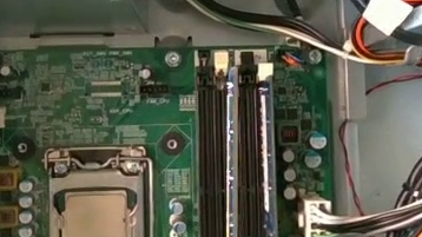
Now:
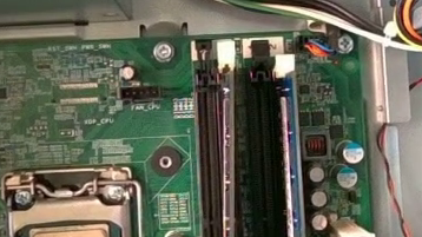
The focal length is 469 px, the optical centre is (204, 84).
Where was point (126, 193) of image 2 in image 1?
[141, 167]
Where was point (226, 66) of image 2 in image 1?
[221, 71]
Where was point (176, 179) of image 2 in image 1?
[180, 158]
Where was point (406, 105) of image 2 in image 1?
[363, 106]
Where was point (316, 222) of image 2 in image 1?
[287, 193]
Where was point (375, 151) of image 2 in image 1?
[337, 140]
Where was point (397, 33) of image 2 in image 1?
[352, 49]
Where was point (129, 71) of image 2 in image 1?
[146, 72]
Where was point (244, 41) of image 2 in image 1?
[236, 52]
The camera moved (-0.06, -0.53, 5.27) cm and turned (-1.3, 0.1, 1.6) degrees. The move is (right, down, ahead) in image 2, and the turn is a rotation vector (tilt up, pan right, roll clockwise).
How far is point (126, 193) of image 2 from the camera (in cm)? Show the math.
In image 1: (141, 167)
Lens distortion: small
Corrected for the turn = (141, 167) rotated by (1.3, -0.1, -1.6) degrees = (143, 158)
Parallax in y = 158 - 193 = -35 px
Pixels from centre = 158 - 84 = 74 px
Depth = (focal length × move down - pixels from centre × move ahead) / parallax = (469 × (-0.53) - 74 × 5.27) / (-35) = (-248.57 - 389.98) / (-35) = -638.55 / (-35) = 18.2 cm
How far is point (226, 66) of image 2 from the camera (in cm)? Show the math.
In image 1: (221, 71)
Lens distortion: small
Corrected for the turn = (221, 71) rotated by (1.3, -0.1, -1.6) degrees = (220, 60)
Parallax in x = 220 - 226 = -6 px, too small to triangulate
Estimated depth ≈ 17.1 cm
